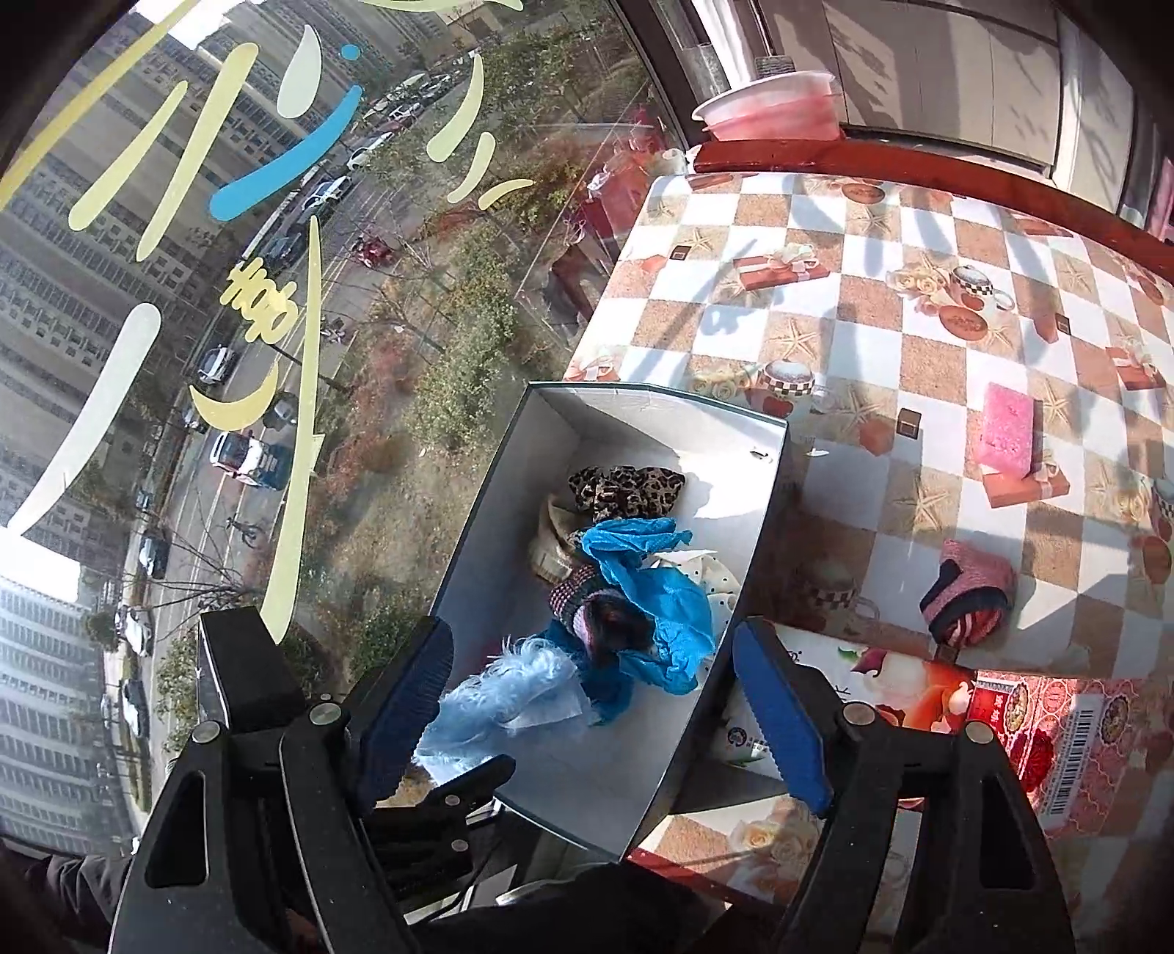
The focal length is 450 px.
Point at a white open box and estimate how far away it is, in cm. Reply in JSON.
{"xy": [500, 514], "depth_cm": 35.3}
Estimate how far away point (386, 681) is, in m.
0.09
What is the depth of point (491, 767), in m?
0.20
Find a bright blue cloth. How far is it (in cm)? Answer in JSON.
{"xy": [661, 595], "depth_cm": 26.8}
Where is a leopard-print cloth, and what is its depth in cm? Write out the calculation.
Pixel: (624, 489)
Opposite edges: (573, 494), (680, 491)
Apparent size = sqrt((680 - 573)^2 + (494 - 491)^2) = 107 px
Physical size ≈ 8.6 cm
Depth = focal length * physical size / apparent size = 450 * 8.6 / 107 = 36.2 cm
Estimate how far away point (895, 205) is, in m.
0.34
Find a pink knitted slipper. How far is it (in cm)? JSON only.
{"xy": [969, 599], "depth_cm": 20.9}
